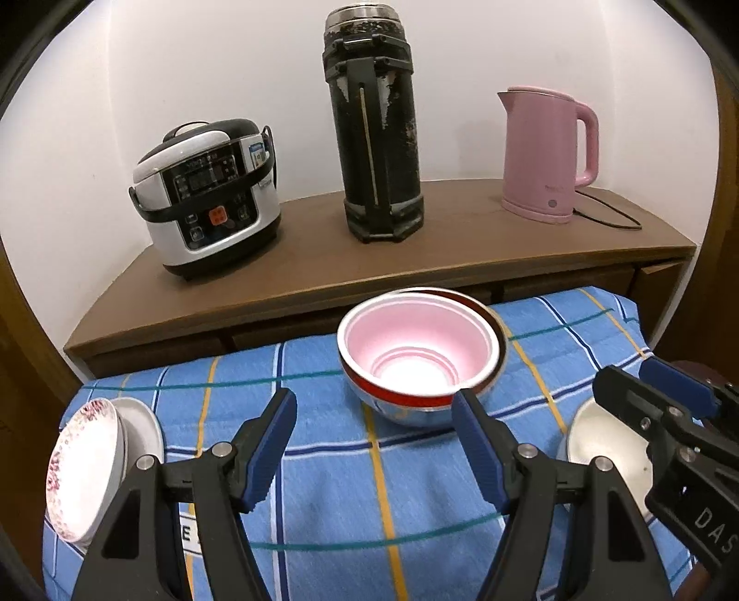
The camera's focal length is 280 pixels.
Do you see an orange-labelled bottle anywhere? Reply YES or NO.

NO

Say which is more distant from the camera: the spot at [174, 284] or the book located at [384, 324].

I don't see a book.

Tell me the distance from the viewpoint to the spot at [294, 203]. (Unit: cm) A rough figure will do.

Roughly 57 cm from the viewpoint.

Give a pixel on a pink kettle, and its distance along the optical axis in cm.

[547, 154], 33 cm

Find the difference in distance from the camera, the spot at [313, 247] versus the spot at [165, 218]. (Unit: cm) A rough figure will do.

Approximately 11 cm.

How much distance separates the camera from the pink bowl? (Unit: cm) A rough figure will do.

25 cm from the camera.

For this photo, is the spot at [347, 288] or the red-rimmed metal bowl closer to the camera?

The red-rimmed metal bowl sits closer.

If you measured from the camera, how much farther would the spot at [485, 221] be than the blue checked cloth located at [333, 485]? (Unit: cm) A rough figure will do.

The spot at [485, 221] is farther by 22 cm.

